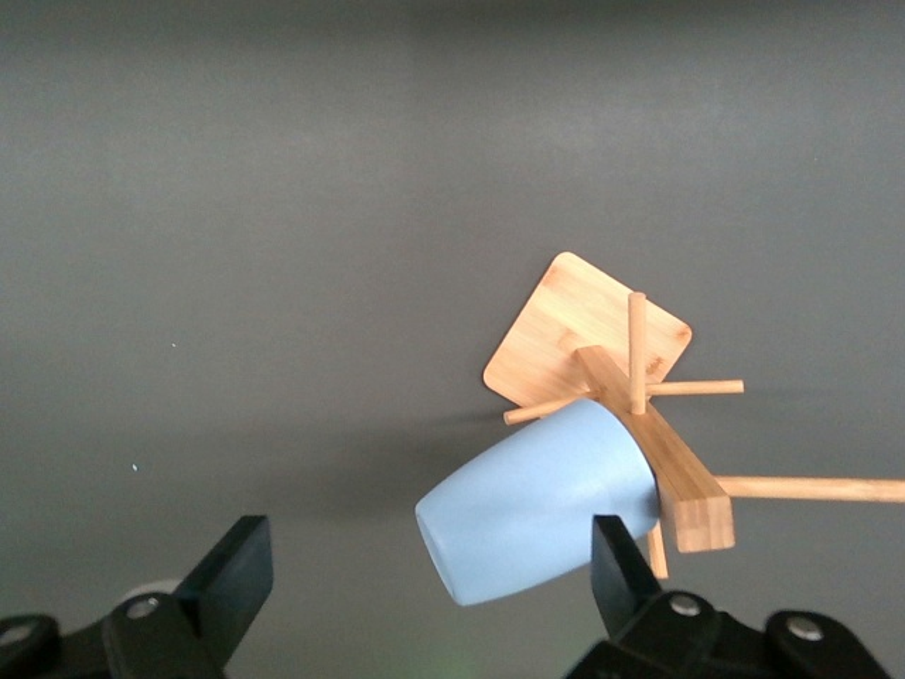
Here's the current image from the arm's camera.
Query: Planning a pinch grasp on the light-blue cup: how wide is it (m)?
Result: Roughly 0.070 meters.
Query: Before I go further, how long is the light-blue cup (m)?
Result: Roughly 0.112 meters.
